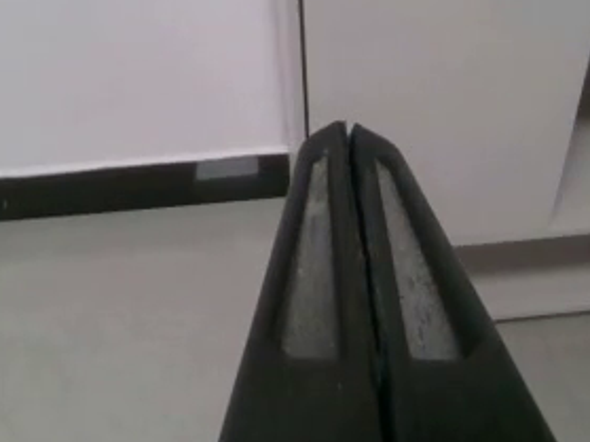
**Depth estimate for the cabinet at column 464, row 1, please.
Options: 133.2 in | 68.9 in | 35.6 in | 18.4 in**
18.4 in

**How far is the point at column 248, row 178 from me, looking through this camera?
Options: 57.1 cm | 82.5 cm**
82.5 cm

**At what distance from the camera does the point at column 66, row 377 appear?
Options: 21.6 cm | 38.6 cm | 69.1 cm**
69.1 cm

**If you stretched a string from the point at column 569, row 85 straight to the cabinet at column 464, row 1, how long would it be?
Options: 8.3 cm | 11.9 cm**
11.9 cm

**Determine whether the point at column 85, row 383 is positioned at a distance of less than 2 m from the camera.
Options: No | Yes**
Yes

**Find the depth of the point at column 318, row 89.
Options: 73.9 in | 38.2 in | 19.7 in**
19.7 in

